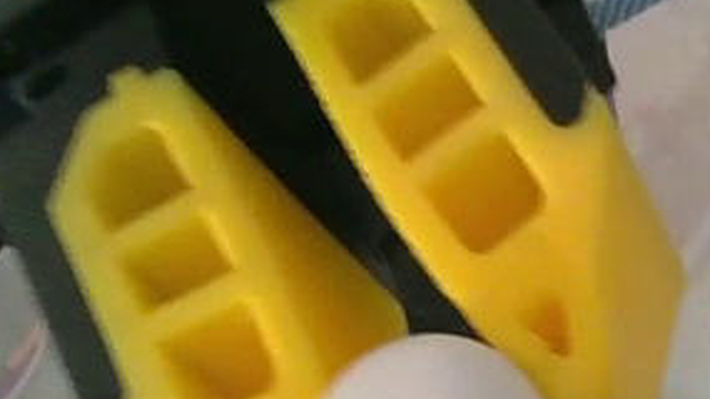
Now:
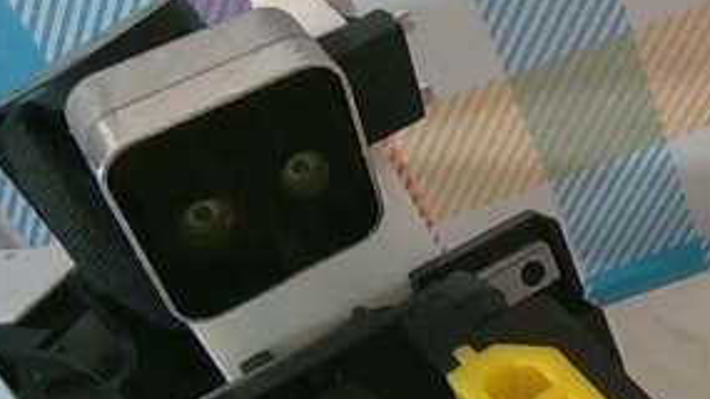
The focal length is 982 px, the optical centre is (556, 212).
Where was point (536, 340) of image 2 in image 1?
moved
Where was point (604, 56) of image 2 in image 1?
out of view
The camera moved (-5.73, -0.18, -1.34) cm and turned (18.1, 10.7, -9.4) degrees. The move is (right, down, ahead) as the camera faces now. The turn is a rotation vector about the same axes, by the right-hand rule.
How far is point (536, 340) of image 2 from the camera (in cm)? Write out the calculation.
In image 1: it moved, so can't triangulate
Estimated depth ≈ 17.9 cm
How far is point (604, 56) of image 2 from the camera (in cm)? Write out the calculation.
In image 1: out of view, so can't triangulate
Estimated depth ≈ 64.4 cm
